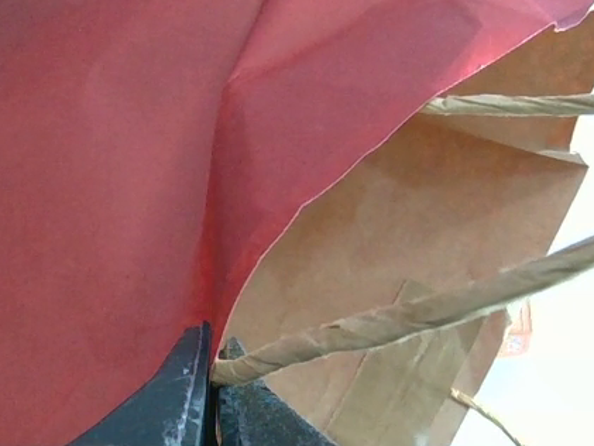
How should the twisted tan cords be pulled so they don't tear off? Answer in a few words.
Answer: Gently and evenly, without jerking.
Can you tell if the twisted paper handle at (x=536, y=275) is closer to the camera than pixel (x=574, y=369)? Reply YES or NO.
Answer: YES.
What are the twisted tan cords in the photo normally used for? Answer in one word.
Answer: Carrying
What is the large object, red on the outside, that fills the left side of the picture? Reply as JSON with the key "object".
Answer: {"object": "paper bag"}
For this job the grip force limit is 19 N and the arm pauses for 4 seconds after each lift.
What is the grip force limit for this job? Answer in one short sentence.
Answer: The grip force limit is 19 N.
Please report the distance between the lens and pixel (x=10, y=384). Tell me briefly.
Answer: Its depth is about 0.150 metres.
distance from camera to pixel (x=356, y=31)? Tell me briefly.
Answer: I'd say 0.177 metres.
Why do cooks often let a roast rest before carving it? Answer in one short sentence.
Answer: Resting helps the meat keep more of its juices when it is cut.
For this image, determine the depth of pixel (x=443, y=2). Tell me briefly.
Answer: I'd estimate 0.176 metres.
